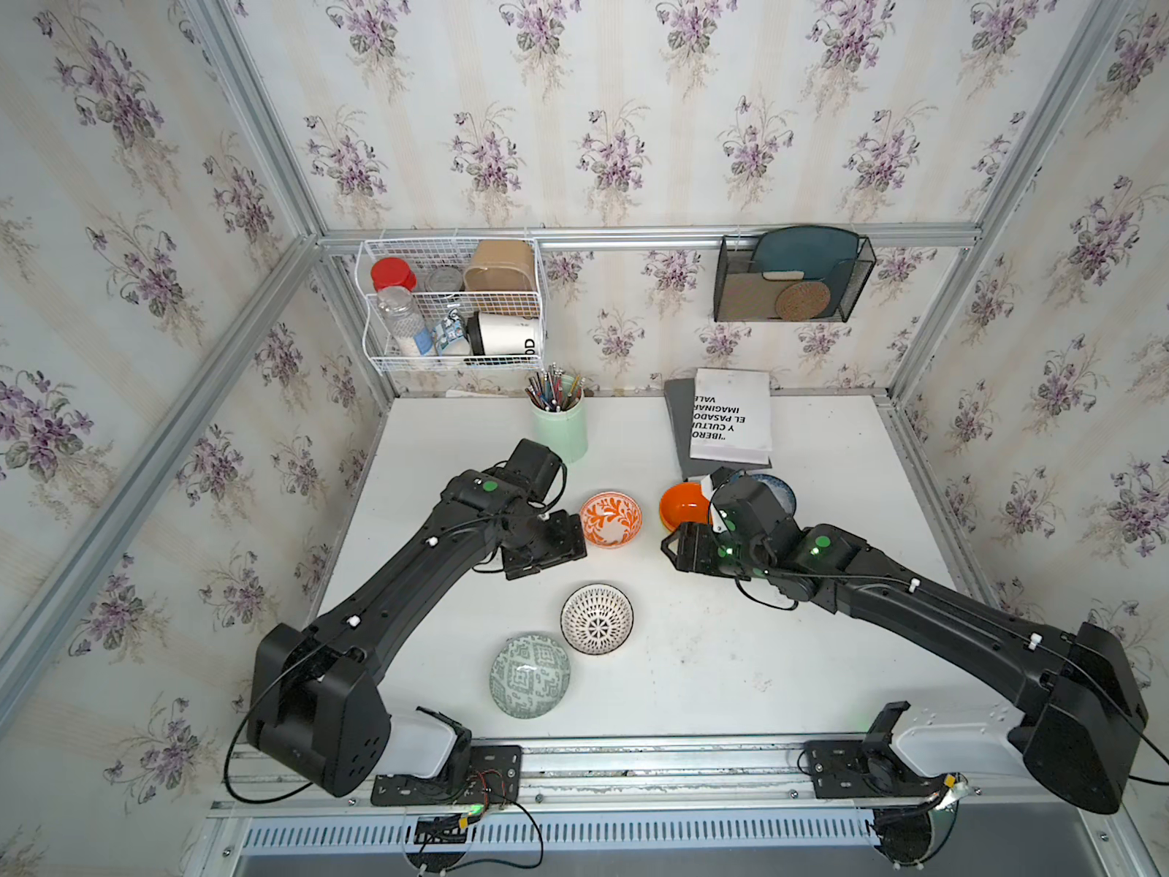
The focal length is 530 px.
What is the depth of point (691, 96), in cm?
83.0
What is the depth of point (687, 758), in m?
0.763
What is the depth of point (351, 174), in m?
0.897
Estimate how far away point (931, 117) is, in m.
0.844
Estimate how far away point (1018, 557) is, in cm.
90.8
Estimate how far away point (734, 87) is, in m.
0.821
